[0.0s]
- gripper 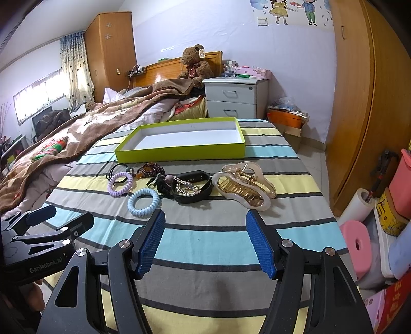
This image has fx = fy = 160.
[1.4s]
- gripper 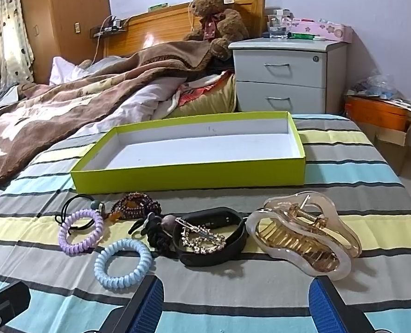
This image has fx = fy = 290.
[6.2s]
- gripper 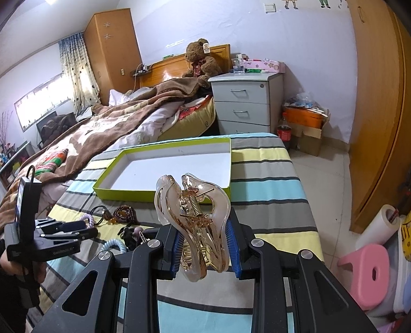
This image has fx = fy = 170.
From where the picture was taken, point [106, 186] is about 0.319m away.
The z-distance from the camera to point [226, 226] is 0.096m.
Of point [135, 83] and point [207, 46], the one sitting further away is point [135, 83].
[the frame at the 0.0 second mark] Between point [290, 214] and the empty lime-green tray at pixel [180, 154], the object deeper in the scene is the empty lime-green tray at pixel [180, 154].
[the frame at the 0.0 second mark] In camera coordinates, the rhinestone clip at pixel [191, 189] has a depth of 0.226m.
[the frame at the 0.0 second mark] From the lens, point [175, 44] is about 1.394m away.
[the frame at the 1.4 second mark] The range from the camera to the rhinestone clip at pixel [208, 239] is 0.220m.
